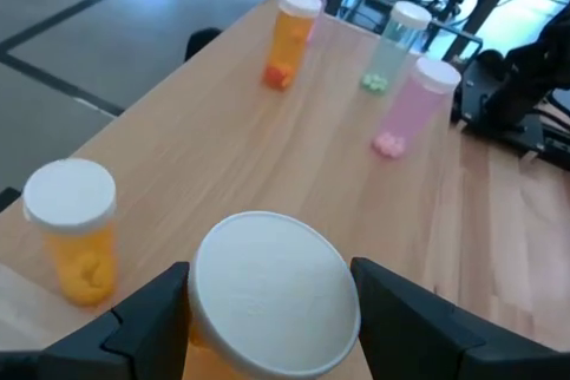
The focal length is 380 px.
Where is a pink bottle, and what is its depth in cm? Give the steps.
Location: (434, 78)
Endpoints: (395, 96), (430, 119)
Span in the image = sqrt((430 - 395)^2 + (119 - 96)^2) = 42 px
Real span ≈ 2.5 cm
Depth = focal length * real span / span in the image = 380 * 2.5 / 42 = 22.6 cm
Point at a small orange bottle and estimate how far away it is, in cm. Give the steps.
Location: (282, 47)
Endpoints: (272, 37), (306, 44)
Span in the image = sqrt((306 - 272)^2 + (44 - 37)^2) = 35 px
Real span ≈ 2.3 cm
Depth = focal length * real span / span in the image = 380 * 2.3 / 35 = 25.0 cm
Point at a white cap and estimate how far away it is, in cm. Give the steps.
Location: (274, 307)
Endpoints: (209, 233), (338, 363)
Span in the image = sqrt((338 - 209)^2 + (363 - 233)^2) = 183 px
Real span ≈ 4.4 cm
Depth = focal length * real span / span in the image = 380 * 4.4 / 183 = 9.1 cm
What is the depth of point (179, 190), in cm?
20.3
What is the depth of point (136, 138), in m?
0.22
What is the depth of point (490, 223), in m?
0.46
